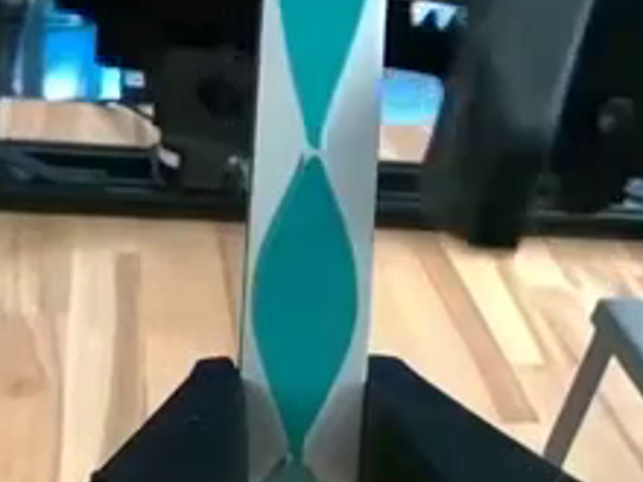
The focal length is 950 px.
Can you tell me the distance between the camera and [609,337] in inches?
15.64

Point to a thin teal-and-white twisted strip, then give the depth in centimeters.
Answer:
[317,167], 9.0 centimeters

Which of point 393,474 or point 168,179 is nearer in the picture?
point 393,474

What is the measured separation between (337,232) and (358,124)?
0.035ft

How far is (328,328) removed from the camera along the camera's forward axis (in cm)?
9.4

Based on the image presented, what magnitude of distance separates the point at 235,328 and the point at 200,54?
1.388ft

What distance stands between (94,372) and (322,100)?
0.45 m

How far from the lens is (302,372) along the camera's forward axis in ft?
0.31

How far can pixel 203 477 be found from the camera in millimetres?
75

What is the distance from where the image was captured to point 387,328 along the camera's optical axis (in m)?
0.59

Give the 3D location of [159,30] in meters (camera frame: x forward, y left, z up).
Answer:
(0.154, 0.027, 0.034)

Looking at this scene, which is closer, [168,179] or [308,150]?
[308,150]

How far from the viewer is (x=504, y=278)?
0.67 metres

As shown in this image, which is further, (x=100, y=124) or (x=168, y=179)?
(x=100, y=124)

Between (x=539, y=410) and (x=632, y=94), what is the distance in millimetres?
438

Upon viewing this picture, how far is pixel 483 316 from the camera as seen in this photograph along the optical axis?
24.66 inches

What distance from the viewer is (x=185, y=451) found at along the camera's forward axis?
8.0 cm

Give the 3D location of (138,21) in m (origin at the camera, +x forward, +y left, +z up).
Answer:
(0.153, 0.030, 0.036)
